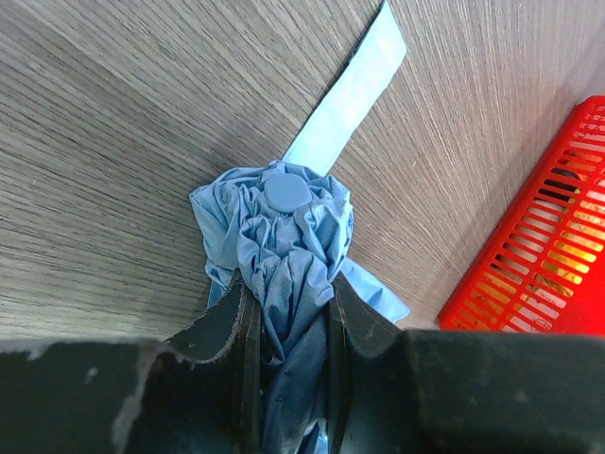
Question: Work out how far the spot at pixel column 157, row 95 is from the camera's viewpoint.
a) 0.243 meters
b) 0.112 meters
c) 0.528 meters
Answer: b

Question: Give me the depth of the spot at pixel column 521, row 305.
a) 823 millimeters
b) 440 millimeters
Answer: b

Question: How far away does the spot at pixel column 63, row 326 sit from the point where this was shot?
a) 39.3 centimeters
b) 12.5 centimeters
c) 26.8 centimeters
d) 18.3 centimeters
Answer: b

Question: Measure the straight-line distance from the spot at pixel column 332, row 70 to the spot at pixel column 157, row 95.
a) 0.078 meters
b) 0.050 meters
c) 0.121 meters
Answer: a

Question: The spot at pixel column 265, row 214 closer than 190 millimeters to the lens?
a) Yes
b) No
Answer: a

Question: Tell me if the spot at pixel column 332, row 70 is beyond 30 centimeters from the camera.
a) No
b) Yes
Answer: a

